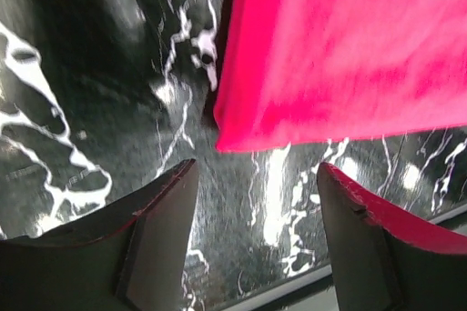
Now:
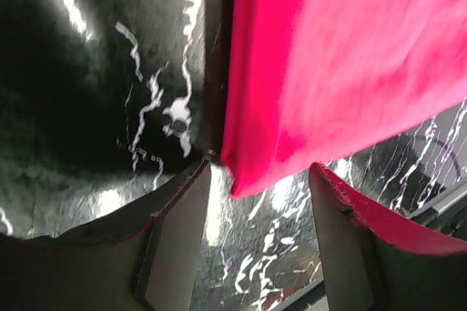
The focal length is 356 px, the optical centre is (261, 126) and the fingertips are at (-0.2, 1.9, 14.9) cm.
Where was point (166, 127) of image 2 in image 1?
[194, 58]
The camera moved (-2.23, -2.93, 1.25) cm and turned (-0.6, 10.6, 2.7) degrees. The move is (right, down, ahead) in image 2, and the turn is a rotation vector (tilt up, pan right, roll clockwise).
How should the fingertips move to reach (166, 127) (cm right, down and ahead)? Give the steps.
In image 1: (194, 58)
Lens distortion: small
Without the rotation = (194, 58) rotated by (0.6, -10.6, -2.7) degrees = (119, 55)
Parallax in y = 55 - 127 = -72 px
Pixels from centre = 55 - 126 = -71 px
Depth = (focal length * move down - pixels from centre * move ahead) / parallax = (356 * (-2.93) - (-71) * 1.25) / (-72) = (-1043.08 - (-88.75)) / (-72) = -954.33 / (-72) = 13.3 cm
Right of the camera = (x - centre x) * depth / focal length = (166 - 261) * 13.3 / 356 = -3.5 cm
Down from the camera = (y - centre y) * depth / focal length = (127 - 126) * 13.3 / 356 = 0.0 cm
From the fingertips = (right, down, depth) - fingertips = (-3.5, 0.0, 13.3) - (-0.2, 1.9, 14.9) = (-3.3, -1.9, -1.6) cm
Between the fingers? no
